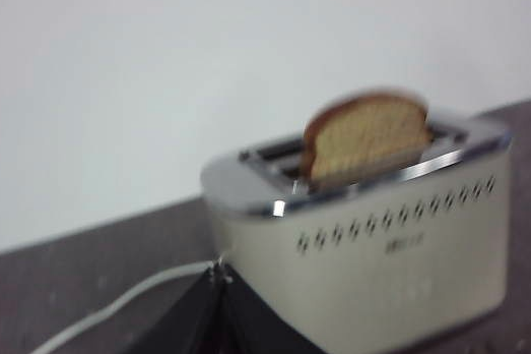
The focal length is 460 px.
(1) Which edge of the photo, right or left, is the toaster farther from?
[A] right
[B] left
Solution: [B]
(2) Suppose the robot wants the toaster dead centre in its view. Should it rotate the camera right or left?
[A] right
[B] left
Solution: [A]
